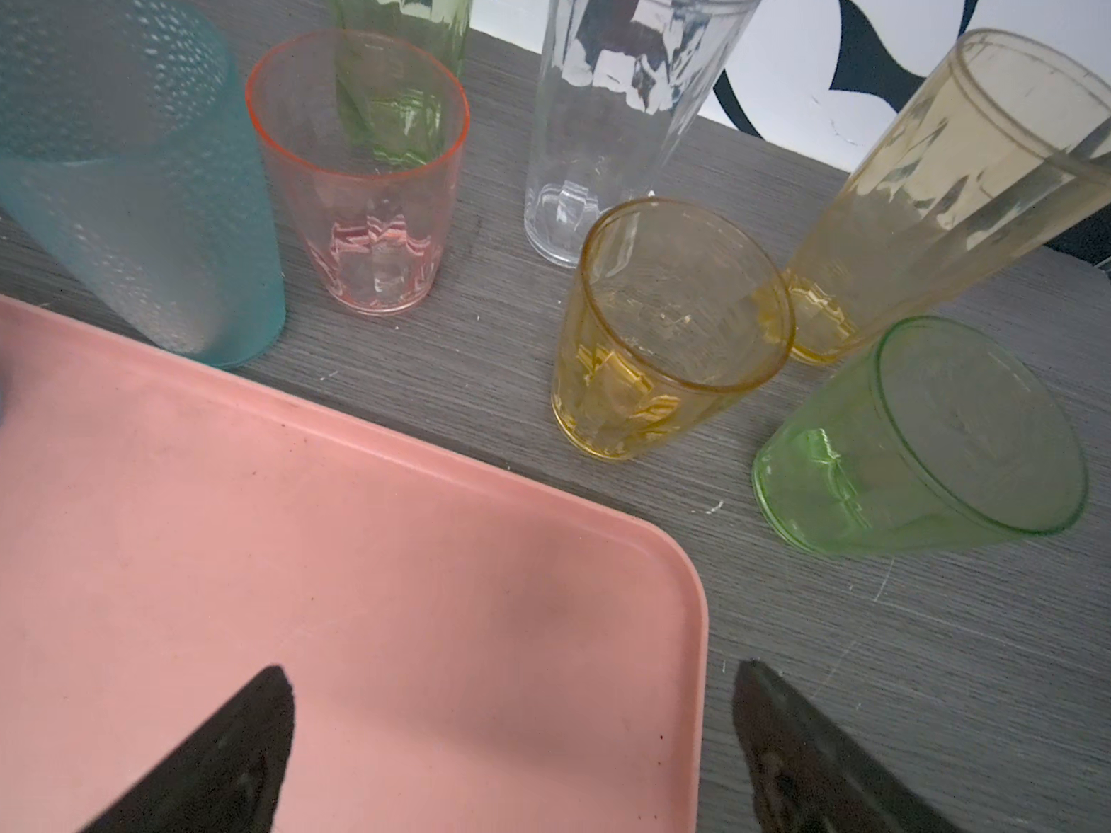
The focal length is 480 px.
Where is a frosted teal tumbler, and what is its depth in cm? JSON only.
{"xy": [75, 91], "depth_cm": 16.4}
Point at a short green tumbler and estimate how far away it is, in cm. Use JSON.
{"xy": [873, 489], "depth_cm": 18.0}
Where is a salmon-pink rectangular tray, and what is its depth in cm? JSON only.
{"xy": [184, 530], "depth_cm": 19.2}
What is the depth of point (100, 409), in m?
0.206
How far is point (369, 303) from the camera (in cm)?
24.1
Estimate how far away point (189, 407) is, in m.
0.212
